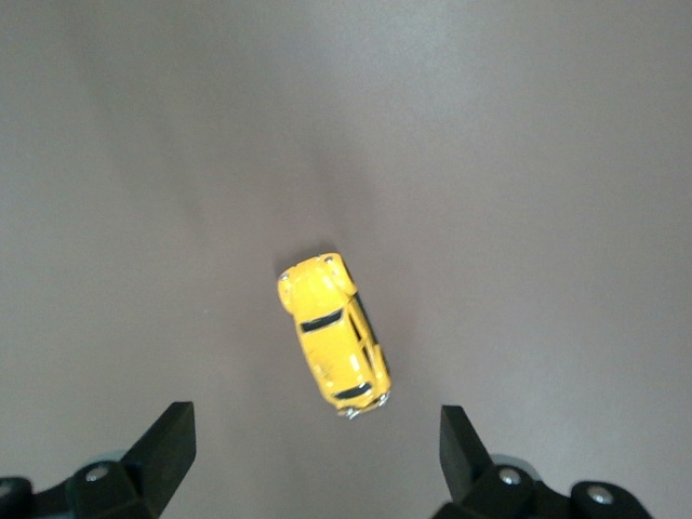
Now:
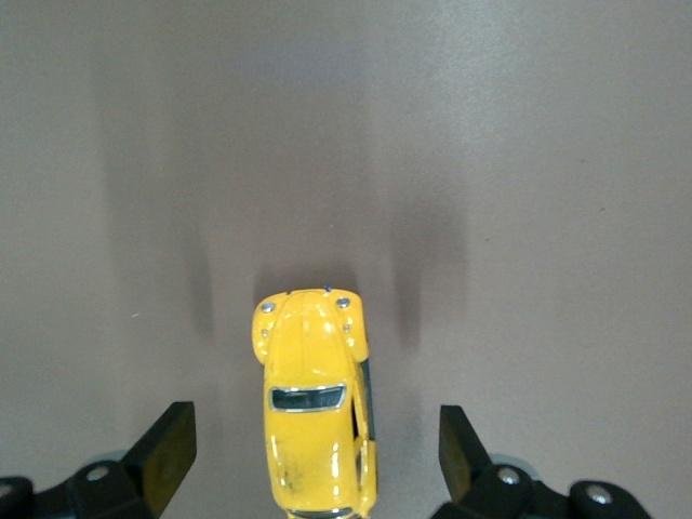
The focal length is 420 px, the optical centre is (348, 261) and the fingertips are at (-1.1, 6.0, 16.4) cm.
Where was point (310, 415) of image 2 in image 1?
[325, 330]
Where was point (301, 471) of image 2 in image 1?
[330, 364]
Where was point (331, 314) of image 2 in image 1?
[324, 270]
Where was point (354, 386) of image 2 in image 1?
[349, 308]
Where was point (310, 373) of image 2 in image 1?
[320, 307]
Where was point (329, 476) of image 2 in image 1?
[349, 365]
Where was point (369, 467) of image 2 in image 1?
[375, 355]
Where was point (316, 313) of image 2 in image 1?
[314, 272]
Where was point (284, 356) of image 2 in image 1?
[302, 302]
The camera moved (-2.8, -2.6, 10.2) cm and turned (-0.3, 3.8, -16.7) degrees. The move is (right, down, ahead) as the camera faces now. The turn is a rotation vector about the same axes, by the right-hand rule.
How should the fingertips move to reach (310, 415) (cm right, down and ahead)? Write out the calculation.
Same point in image 1: (325, 330)
Lens distortion: small
Without the rotation = (325, 330) rotated by (0.3, -3.8, 16.7) degrees = (279, 315)
Parallax in y = 315 − 415 = -100 px
Pixels from centre = 315 − 261 = 54 px
Depth = (focal length × move down − pixels from centre × move ahead) ÷ parallax = (420 × (-2.6) − 54 × 10.2) ÷ (-100) = (-1092 − 550.8) ÷ (-100) = -1642.8 ÷ (-100) = 16.4 cm
Right of the camera = (x − centre x) × depth ÷ focal length = (310 − 348) × 16.4 ÷ 420 = -1.5 cm
Down from the camera = (y − centre y) × depth ÷ focal length = (415 − 261) × 16.4 ÷ 420 = 6.0 cm
From the fingertips = (right, down, depth) − fingertips = (-1.5, 6.0, 16.4) − (-1.1, 6.0, 16.4) = (-0.4, 0.0, 0.0) cm
If I closed now, would that point be between the fingertips? yes
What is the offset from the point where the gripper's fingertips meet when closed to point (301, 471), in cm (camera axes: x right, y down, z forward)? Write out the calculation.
Same point in image 1: (330, 364)
Lens distortion: small
Without the rotation = (330, 364) rotated by (0.3, -3.8, 16.7) degrees = (274, 349)
Parallax in y = 349 − 471 = -122 px
Pixels from centre = 349 − 261 = 88 px
Depth = (focal length × move down − pixels from centre × move ahead) ÷ parallax = (420 × (-2.6) − 88 × 10.2) ÷ (-122) = (-1092 − 897.6) ÷ (-122) = -1989.6 ÷ (-122) = 16.3 cm
Right of the camera ≈ -1.9 cm
Down from the camera ≈ 8.3 cm
From the fingertips = (right, down, depth) − fingertips = (-1.9, 8.3, 16.3) − (-1.1, 6.0, 16.4) = (-0.8, 2.3, -0.1) cm
If I closed now, would that point be between the fingertips? no
